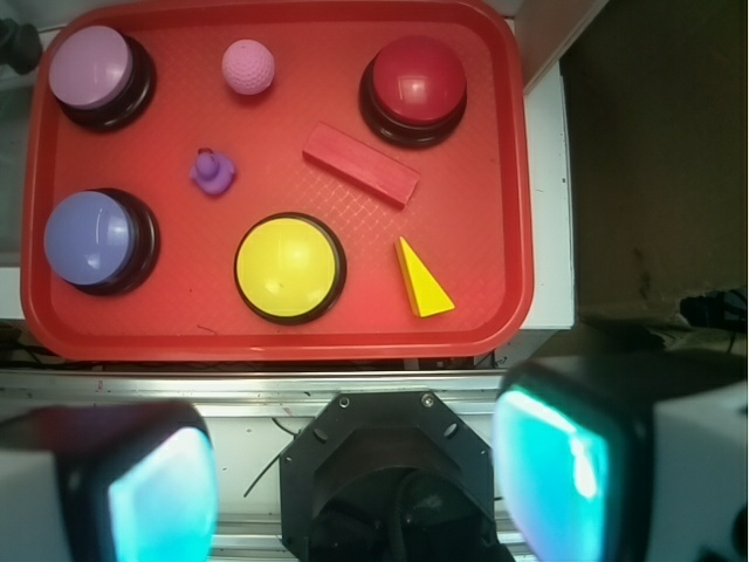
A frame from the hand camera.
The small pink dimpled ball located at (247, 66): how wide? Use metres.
0.039 metres
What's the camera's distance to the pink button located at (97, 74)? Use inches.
10.9 inches
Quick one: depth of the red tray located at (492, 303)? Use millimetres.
308 millimetres
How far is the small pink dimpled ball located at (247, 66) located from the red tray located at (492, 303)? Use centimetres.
26.1 centimetres
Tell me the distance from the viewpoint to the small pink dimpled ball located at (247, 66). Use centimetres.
27.8 centimetres
